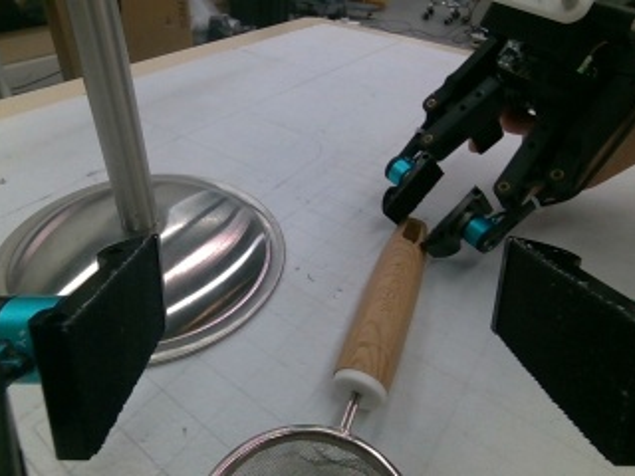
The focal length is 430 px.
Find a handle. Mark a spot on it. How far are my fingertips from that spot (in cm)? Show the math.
Where the fingertips would meet: at (324, 266), depth ≈ 11.4 cm
Handle: at (370, 352), depth ≈ 16.3 cm
Forward = object depth - fingertip depth = 16.3 - 11.4 = 4.9 cm
Right of the fingertips ≈ 2.1 cm
Down from the fingertips ≈ 3.6 cm
Distance = √(forward² + right² + down²) = √(4.9² + 2.1² + 3.6²) = 6.4 cm
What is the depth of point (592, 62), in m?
0.189
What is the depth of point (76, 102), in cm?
37.8
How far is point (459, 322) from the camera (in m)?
0.204
